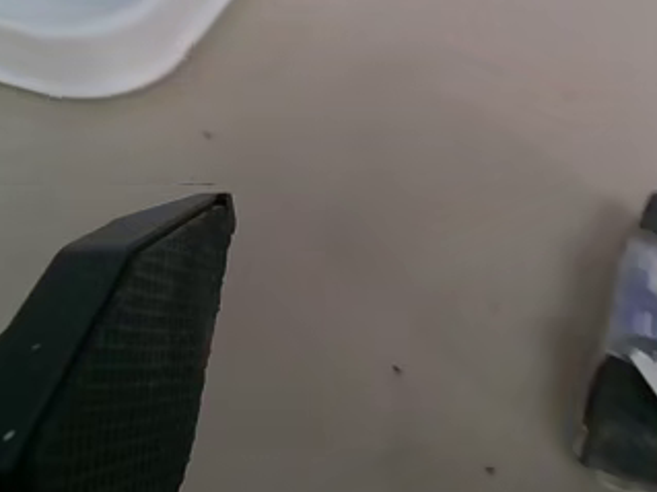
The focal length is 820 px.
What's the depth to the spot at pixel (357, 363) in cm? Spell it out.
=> Twelve centimetres
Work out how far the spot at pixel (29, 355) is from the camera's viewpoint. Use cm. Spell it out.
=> Seven centimetres
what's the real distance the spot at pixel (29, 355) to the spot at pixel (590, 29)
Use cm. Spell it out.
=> Thirteen centimetres
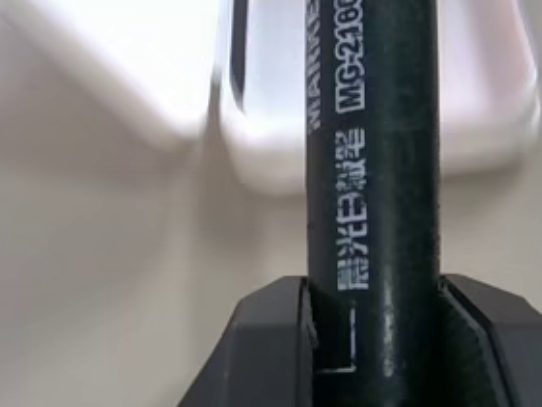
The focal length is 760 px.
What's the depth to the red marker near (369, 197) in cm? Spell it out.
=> Nine centimetres
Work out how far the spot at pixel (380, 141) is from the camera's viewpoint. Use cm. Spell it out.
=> Ten centimetres
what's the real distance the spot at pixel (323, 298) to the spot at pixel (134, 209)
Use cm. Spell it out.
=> Thirteen centimetres
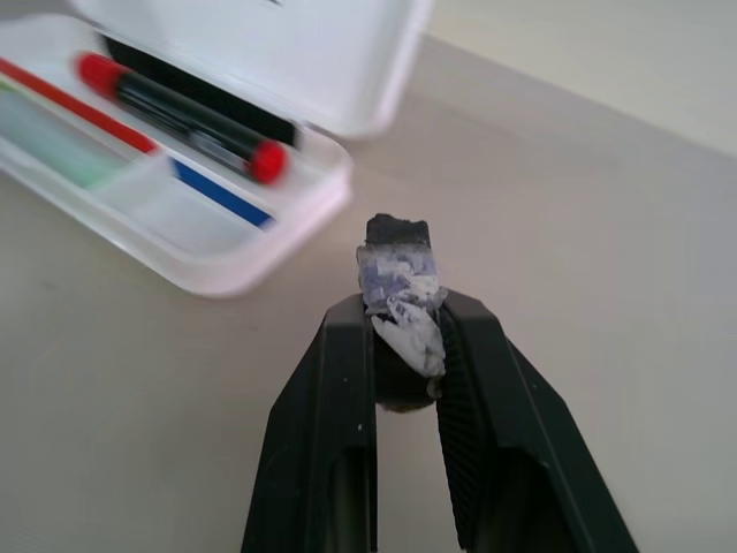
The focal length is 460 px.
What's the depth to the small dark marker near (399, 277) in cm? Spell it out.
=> Nine centimetres
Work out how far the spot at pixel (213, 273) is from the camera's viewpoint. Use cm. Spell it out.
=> Fifteen centimetres
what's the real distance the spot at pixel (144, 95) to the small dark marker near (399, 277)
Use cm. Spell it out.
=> Eighteen centimetres
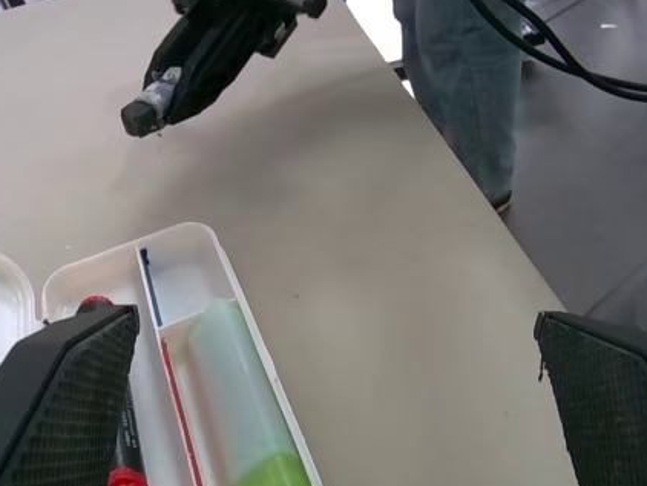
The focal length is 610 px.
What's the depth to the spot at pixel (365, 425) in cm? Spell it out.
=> Twenty-two centimetres
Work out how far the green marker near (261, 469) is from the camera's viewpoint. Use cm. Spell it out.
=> Twenty centimetres
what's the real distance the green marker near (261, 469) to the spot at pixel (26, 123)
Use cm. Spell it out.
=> Thirty-five centimetres
